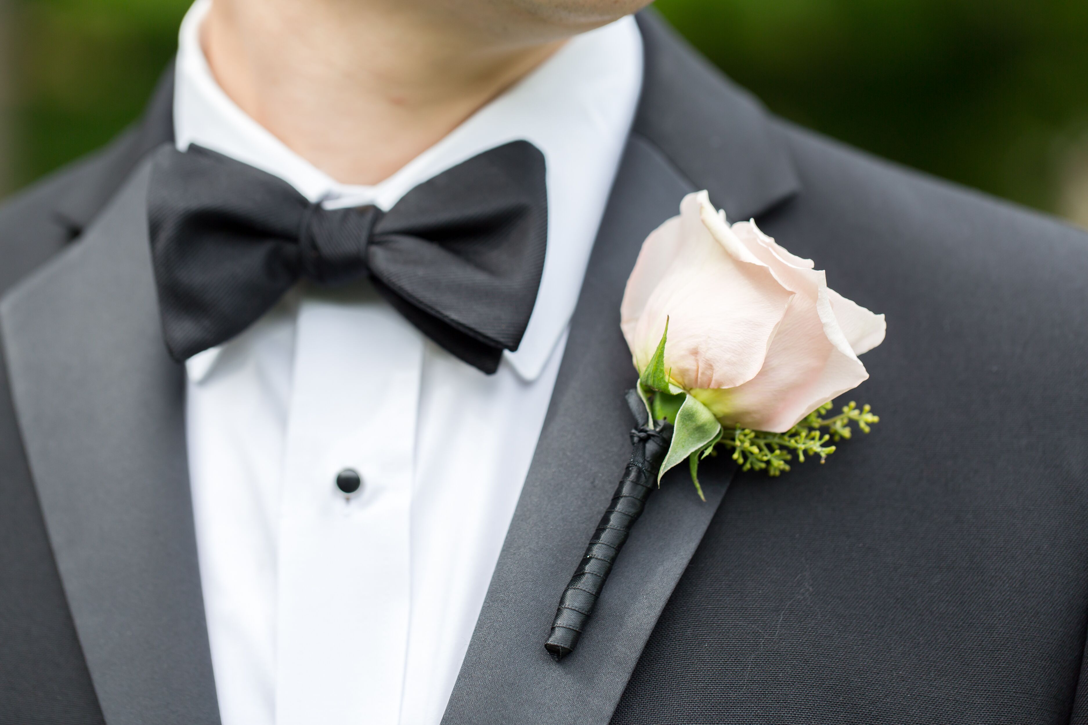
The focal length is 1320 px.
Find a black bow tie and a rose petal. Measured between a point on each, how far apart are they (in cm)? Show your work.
Black bow tie: at (399, 249), depth ≈ 41.7 cm
Rose petal: at (792, 350), depth ≈ 36.2 cm
Difference across the image ≈ 11.9 cm
Depth difference = 41.7 − 36.2 = 5.5 cm
Total distance = √(difference across the image² + depth difference²) = √(11.9² + 5.5²) = 13.1 cm
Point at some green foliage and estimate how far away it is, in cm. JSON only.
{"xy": [796, 439], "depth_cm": 38.1}
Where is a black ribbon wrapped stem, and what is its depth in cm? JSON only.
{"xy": [609, 537], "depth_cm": 37.3}
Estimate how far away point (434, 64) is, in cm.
44.1
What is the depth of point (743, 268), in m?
0.36
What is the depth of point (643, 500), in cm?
37.8
